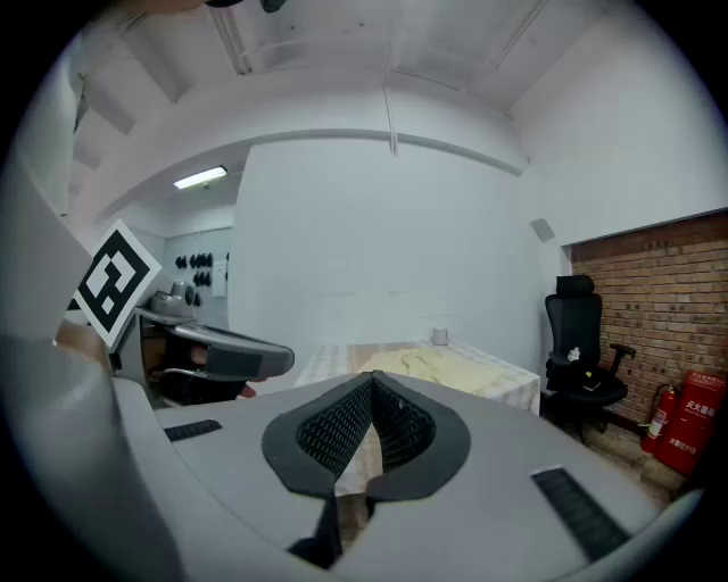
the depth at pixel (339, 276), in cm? 87.2 cm
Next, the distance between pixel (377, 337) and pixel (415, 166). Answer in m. 1.056 m
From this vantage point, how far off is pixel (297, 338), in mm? 850 mm
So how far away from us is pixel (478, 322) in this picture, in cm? 97.0 cm
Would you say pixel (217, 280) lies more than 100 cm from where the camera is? yes
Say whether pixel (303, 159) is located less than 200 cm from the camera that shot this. yes
